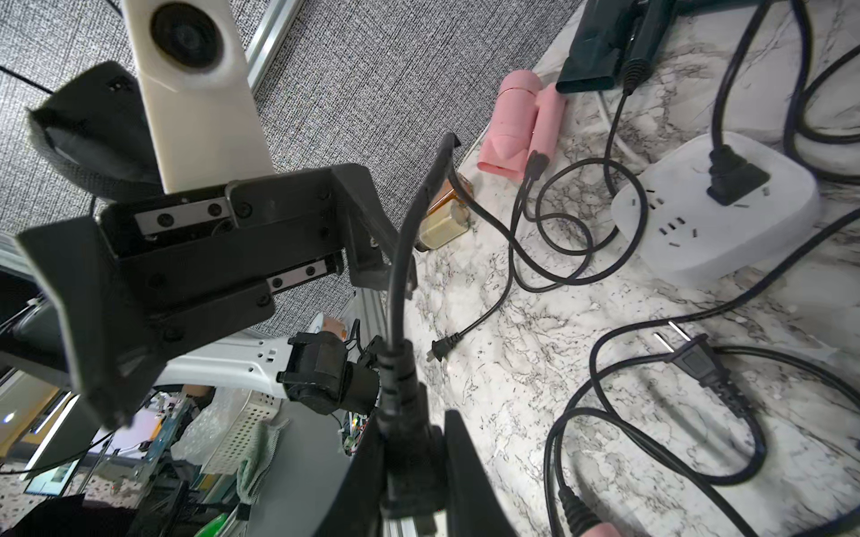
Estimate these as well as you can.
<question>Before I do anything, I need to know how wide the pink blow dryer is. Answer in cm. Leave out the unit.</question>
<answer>9.8</answer>
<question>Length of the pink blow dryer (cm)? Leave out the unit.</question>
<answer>15.3</answer>
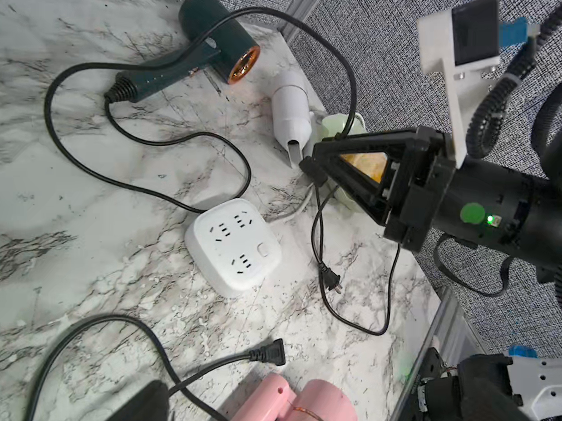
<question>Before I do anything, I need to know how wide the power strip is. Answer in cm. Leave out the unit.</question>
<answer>9.8</answer>
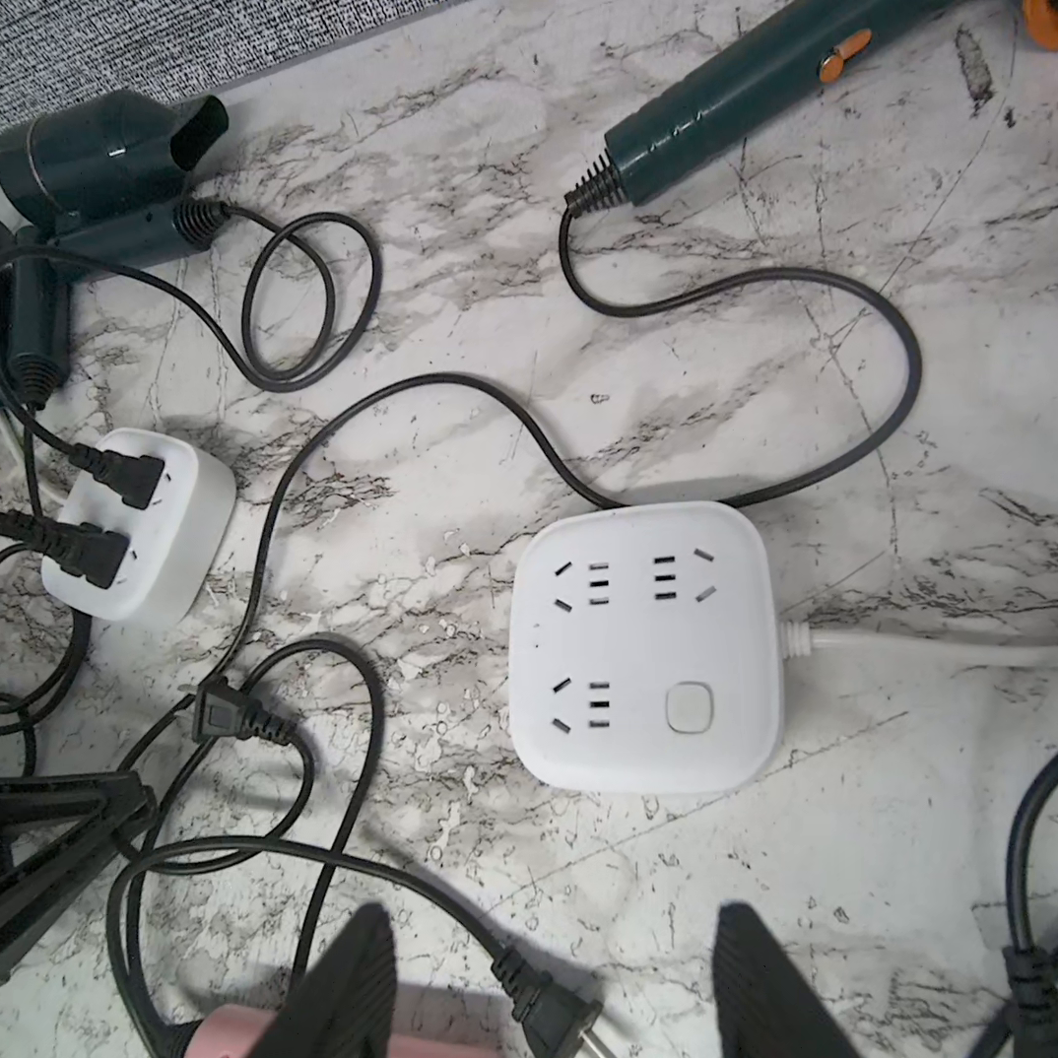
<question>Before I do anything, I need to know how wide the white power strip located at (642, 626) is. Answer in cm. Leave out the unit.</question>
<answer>9.9</answer>
